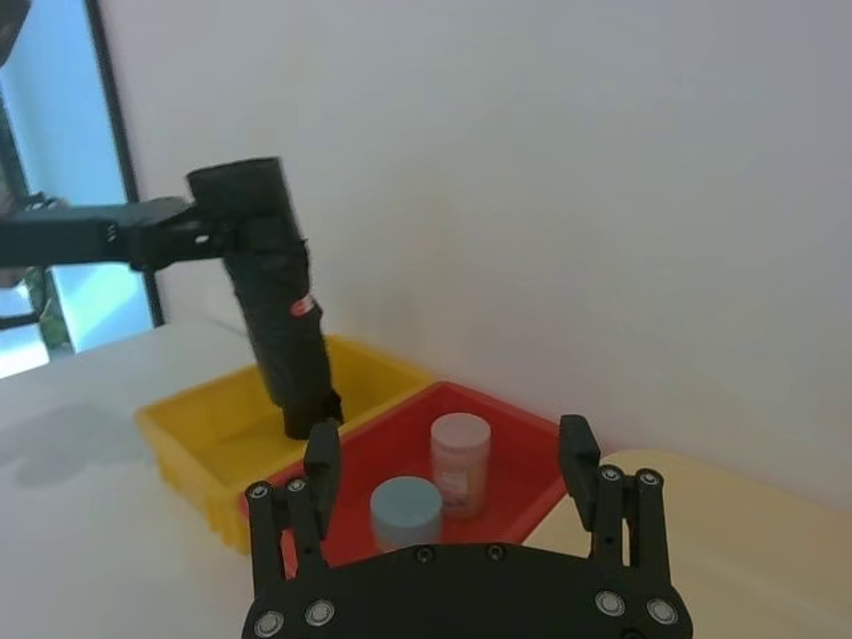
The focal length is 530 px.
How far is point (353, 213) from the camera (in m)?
0.585
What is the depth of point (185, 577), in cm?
40.7
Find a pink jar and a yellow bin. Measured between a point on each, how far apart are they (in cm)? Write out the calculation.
Pink jar: at (459, 433), depth ≈ 43.8 cm
Yellow bin: at (217, 438), depth ≈ 55.8 cm
Gap in the image plane ≈ 25.4 cm
Depth gap = 55.8 - 43.8 = 12.0 cm
Distance = √(gap in the image plane² + depth gap²) = √(25.4² + 12.0²) = 28.1 cm
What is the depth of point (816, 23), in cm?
30.1
